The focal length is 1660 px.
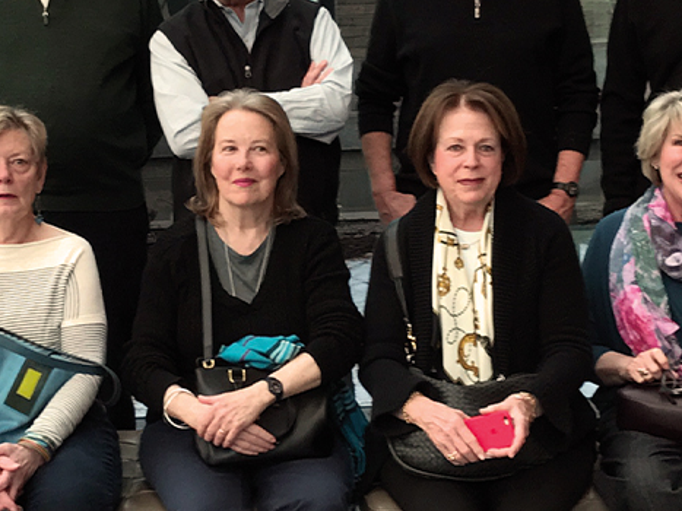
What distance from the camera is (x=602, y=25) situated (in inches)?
216

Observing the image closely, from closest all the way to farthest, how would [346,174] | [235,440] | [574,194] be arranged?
1. [235,440]
2. [574,194]
3. [346,174]

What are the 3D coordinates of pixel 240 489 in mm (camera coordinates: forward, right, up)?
(3598, -219, -509)

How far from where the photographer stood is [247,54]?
4.17 m

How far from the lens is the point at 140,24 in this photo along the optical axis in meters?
4.29

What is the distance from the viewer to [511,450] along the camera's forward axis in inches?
140

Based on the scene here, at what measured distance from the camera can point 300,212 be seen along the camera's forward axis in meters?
3.84

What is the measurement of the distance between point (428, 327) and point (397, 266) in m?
0.16

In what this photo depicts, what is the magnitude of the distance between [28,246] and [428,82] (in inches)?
44.9

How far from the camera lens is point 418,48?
4248 millimetres

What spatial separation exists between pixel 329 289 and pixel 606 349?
68 centimetres

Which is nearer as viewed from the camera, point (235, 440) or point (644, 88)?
point (235, 440)

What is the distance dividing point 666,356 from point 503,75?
0.88 m

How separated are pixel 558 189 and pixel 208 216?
0.96 metres

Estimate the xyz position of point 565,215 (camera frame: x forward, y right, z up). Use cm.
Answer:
(420, 56, 10)

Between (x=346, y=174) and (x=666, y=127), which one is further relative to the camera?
(x=346, y=174)

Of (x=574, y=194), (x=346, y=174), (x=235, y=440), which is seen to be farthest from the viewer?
(x=346, y=174)

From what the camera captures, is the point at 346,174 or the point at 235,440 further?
the point at 346,174

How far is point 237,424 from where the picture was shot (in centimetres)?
360

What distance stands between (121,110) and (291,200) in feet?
2.16

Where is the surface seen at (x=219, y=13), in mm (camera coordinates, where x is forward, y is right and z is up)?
(4182, -306, 609)

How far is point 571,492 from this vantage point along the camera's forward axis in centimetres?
363

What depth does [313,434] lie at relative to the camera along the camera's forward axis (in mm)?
3657
